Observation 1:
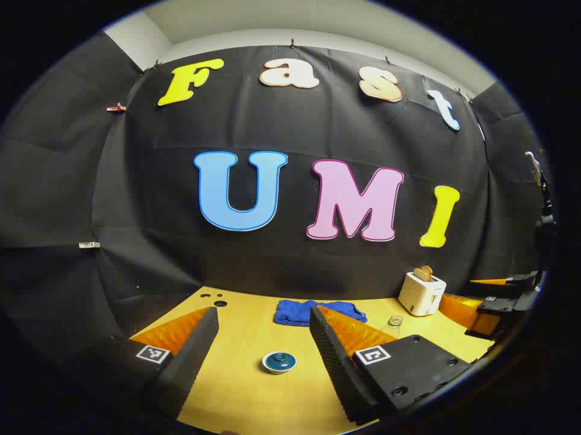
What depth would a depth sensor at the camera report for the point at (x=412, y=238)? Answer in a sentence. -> Measured from the camera, the point at (x=412, y=238) is 70.5 centimeters away.
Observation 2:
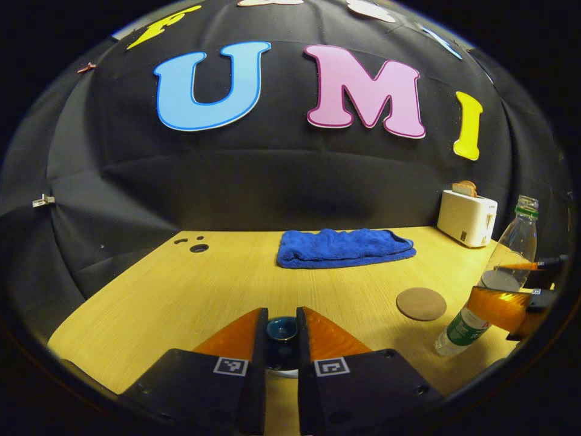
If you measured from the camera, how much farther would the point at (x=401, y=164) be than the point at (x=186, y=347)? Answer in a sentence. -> Relative to the camera, the point at (x=401, y=164) is deeper than the point at (x=186, y=347) by 31.2 centimeters.
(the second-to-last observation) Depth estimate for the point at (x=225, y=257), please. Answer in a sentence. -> The point at (x=225, y=257) appears at a camera distance of 75.0 centimeters.
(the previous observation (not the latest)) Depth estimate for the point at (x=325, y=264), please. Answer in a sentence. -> Seen from the camera, the point at (x=325, y=264) lies at a depth of 73.7 centimeters.
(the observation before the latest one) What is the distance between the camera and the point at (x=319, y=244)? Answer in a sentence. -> The estimated depth of the point at (x=319, y=244) from the camera is 71.9 centimeters.
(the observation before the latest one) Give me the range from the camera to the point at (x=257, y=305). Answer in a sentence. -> The range from the camera to the point at (x=257, y=305) is 74.4 centimeters.
